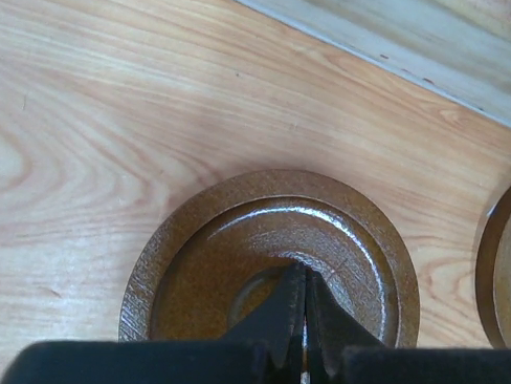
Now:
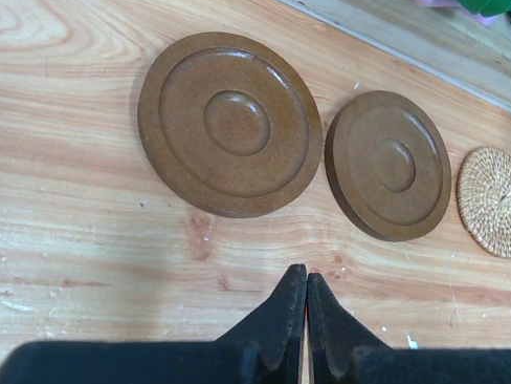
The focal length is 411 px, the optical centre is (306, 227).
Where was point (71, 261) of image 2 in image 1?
out of view
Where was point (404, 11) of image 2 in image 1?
out of view
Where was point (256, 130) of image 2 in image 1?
hidden
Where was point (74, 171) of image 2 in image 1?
out of view
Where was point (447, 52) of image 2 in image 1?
out of view
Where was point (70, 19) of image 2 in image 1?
[30, 142]
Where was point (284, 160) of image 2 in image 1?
hidden
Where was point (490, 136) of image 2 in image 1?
out of view
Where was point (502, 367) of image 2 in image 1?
on the gripper
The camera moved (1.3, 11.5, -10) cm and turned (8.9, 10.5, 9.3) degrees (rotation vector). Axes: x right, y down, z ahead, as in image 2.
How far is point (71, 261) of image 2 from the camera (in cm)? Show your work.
In image 1: out of view, so can't triangulate
Depth by eye ≈ 19.2 cm
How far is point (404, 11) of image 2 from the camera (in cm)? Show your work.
In image 1: out of view, so can't triangulate
Depth by eye ≈ 27.4 cm
